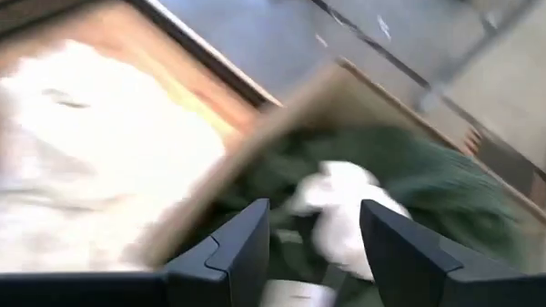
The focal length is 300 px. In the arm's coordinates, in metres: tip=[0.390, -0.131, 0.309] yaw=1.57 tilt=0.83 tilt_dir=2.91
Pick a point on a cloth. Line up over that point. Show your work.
Cloth: pixel (106, 153)
Spot straight below the gripper: (237, 272)
Offset right in the picture ≈ -0.166 m
Offset up in the picture ≈ 0.126 m
Picture right, in the arm's axes = (cos(yaw), sin(yaw)) = (cos(1.57), sin(1.57)) = (0.001, 1.000)
Picture up, in the arm's axes = (-sin(yaw), cos(yaw)) = (-1.000, 0.001)
Move = offset right · picture right + offset up · picture up = -0.166 · (0.001, 1.000) + 0.126 · (-1.000, 0.001) = (-0.126, -0.166) m
Goal = tip + move = (0.390, -0.131) + (-0.126, -0.166) = (0.264, -0.297) m
Distance to move = √((-0.126)² + (-0.166)²) = 0.208 m
Lined up already (within 0.02 m)? 0.208 ≥ 0.02, so no
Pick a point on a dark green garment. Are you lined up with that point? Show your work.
Dark green garment: pixel (470, 209)
Spot straight below the gripper: (237, 272)
Offset right in the picture ≈ 0.157 m
Offset up in the picture ≈ 0.033 m
Picture right, in the arm's axes = (cos(yaw), sin(yaw)) = (cos(1.57), sin(1.57)) = (0.001, 1.000)
Picture up, in the arm's axes = (-sin(yaw), cos(yaw)) = (-1.000, 0.001)
Move = offset right · picture right + offset up · picture up = 0.157 · (0.001, 1.000) + 0.033 · (-1.000, 0.001) = (-0.033, 0.157) m
Goal = tip + move = (0.390, -0.131) + (-0.033, 0.157) = (0.357, 0.026) m
Distance to move = √((-0.033)² + 0.157²) = 0.160 m
Lined up (within 0.02 m)? 0.160 ≥ 0.02, so no
